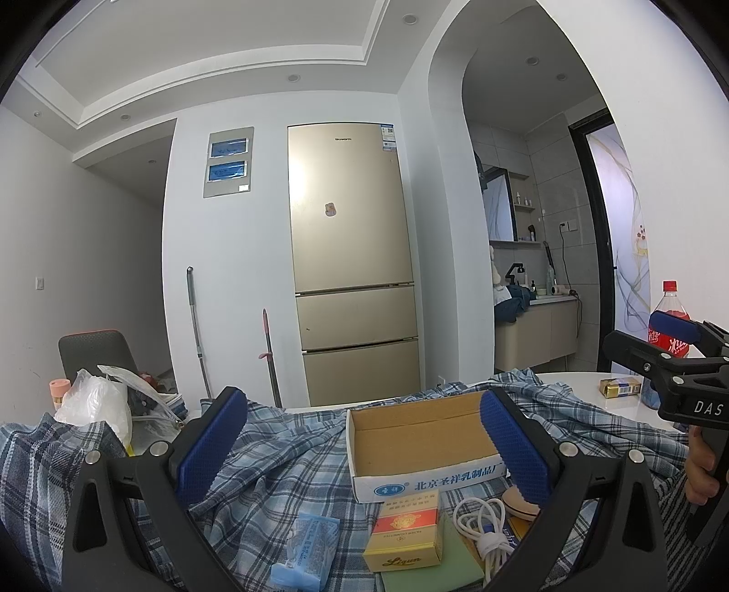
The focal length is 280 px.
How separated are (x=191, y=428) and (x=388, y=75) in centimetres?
221.1

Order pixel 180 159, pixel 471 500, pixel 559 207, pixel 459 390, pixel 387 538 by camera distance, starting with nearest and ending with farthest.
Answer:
pixel 387 538
pixel 471 500
pixel 459 390
pixel 180 159
pixel 559 207

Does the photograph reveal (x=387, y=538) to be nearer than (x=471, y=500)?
Yes

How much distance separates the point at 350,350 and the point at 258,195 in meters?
1.142

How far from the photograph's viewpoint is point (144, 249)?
270.5 cm

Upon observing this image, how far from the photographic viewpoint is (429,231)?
5.257 ft

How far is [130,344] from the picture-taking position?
7.549ft

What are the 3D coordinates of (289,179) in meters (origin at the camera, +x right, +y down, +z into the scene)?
(-0.335, -0.572, 1.128)

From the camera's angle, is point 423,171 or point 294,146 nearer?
point 294,146

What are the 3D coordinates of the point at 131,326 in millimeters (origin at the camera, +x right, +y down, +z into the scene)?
(-2646, 215, 2358)

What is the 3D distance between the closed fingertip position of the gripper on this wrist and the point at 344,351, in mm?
1094

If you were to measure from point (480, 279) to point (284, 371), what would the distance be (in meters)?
1.268

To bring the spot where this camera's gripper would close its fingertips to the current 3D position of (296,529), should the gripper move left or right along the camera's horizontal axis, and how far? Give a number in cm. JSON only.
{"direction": "left", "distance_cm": 6.1}

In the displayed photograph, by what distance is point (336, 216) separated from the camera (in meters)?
1.175

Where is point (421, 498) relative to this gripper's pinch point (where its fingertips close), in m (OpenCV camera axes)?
(0.053, 0.143, 0.082)

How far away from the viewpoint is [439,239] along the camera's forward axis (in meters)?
1.505

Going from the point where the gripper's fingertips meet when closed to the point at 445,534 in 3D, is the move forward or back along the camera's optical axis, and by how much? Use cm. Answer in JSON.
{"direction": "forward", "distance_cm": 4.2}

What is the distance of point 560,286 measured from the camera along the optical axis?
171.5 centimetres

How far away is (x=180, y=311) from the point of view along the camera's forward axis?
4.970ft

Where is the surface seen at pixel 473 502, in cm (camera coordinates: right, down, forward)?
(11.5, 20.7, 22.7)

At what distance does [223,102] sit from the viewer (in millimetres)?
1469

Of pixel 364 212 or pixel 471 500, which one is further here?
pixel 364 212

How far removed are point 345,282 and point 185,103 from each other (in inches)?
74.95

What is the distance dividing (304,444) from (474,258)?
131.0cm

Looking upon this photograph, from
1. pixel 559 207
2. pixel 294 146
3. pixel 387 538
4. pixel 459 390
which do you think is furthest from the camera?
pixel 559 207

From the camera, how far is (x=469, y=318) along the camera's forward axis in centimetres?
140.5

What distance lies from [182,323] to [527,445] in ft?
6.224
